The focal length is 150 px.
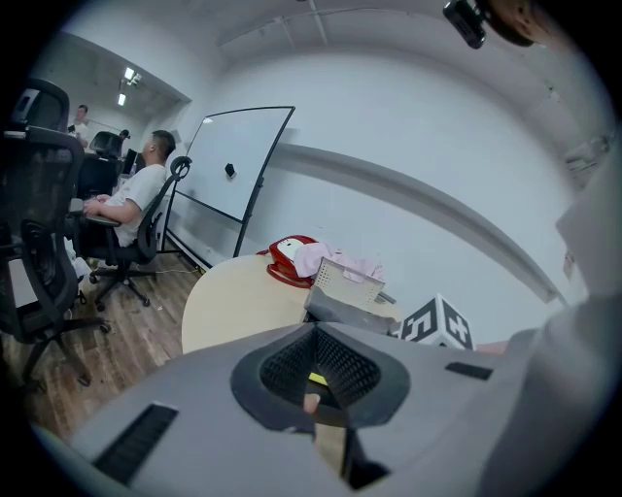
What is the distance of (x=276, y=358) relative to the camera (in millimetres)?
65

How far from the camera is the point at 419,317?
134mm

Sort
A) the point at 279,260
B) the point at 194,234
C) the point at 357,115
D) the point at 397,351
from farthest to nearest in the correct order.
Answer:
the point at 194,234 > the point at 357,115 > the point at 279,260 > the point at 397,351

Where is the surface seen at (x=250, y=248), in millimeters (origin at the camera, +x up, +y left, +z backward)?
(-3, 539, -1230)

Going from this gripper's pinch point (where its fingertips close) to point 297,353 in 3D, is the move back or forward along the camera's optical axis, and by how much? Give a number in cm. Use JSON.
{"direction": "back", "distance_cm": 2.8}

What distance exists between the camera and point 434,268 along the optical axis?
0.798m

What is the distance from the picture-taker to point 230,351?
6.2 centimetres

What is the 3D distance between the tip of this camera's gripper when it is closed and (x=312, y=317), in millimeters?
156

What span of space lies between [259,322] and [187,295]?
1.302 m

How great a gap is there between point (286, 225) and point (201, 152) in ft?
3.694

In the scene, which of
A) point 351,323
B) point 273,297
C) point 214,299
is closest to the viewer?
point 351,323

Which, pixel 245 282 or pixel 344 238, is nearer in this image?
pixel 245 282

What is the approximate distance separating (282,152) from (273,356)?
4.464ft

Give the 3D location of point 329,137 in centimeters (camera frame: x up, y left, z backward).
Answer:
(75.2, -12.5, -85.3)

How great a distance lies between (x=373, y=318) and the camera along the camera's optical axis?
309mm

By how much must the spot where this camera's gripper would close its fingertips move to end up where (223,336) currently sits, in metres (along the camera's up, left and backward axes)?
(-0.102, 0.163, -0.100)

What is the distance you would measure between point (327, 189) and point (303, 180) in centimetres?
20.3

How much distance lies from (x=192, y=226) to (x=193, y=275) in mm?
588

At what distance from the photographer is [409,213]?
0.838m

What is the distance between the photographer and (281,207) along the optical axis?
1.120m

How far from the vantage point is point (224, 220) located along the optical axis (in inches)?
50.84

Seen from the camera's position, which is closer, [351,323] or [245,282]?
[351,323]

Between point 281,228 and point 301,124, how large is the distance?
826 millimetres

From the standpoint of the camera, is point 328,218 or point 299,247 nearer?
point 299,247

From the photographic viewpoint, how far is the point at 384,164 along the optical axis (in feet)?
2.492

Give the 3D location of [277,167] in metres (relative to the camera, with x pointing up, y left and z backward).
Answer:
(0.671, 0.284, -1.115)

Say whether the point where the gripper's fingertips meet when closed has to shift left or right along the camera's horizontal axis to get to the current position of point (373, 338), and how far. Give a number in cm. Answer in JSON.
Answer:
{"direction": "right", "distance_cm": 3.1}
